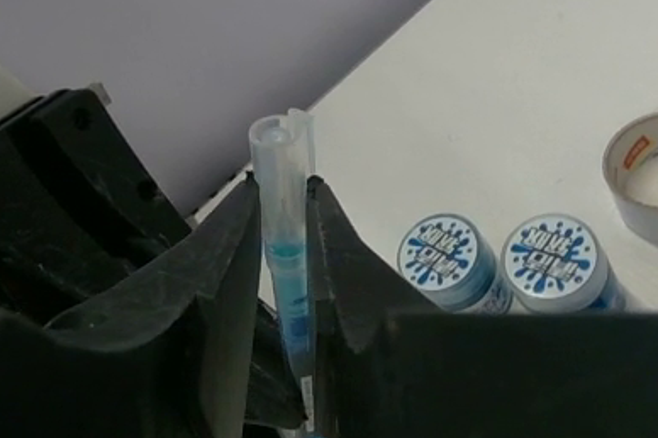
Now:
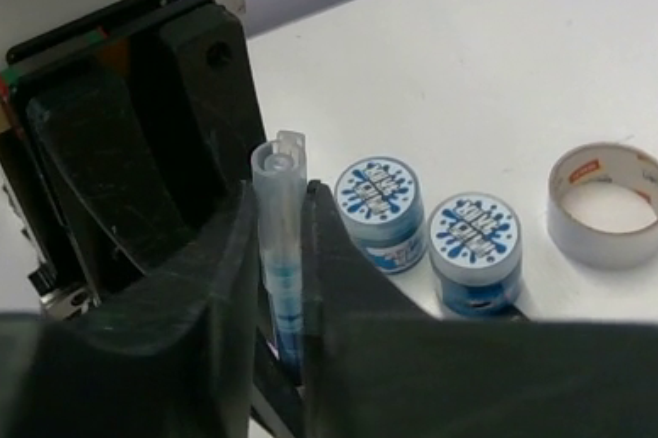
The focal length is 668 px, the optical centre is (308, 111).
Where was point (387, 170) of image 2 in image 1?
[441, 228]
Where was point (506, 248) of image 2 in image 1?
[589, 262]
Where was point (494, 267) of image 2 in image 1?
[585, 285]
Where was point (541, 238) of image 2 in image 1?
[623, 236]
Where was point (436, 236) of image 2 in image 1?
[515, 276]
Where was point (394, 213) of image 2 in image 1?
[464, 268]
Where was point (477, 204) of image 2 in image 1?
[542, 228]
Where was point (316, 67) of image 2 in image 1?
[337, 151]
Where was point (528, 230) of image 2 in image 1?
[605, 233]
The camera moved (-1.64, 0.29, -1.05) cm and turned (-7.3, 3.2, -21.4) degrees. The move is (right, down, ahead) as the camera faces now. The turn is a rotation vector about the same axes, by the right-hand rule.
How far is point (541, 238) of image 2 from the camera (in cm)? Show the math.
Same point in image 1: (623, 236)
Lens distortion: small
With the camera's turn undone = (623, 236) rotated by (7.3, -3.2, 21.4) degrees = (524, 244)
Shift in x = 524 - 541 = -17 px
Pixels from centre = 524 - 308 = 216 px
Depth = (focal length * move right - pixels from centre * move ahead) / shift = (668 * (-1.64) - 216 * (-1.05)) / (-17) = (-1095.52 - (-226.8)) / (-17) = -868.72 / (-17) = 51.1 cm
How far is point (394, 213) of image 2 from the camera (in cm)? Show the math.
Same point in image 1: (464, 268)
Lens distortion: small
With the camera's turn undone = (464, 268) rotated by (7.3, -3.2, 21.4) degrees = (372, 219)
Shift in x = 372 - 394 = -22 px
Pixels from centre = 372 - 308 = 64 px
Depth = (focal length * move right - pixels from centre * move ahead) / shift = (668 * (-1.64) - 64 * (-1.05)) / (-22) = (-1095.52 - (-67.2)) / (-22) = -1028.32 / (-22) = 46.7 cm
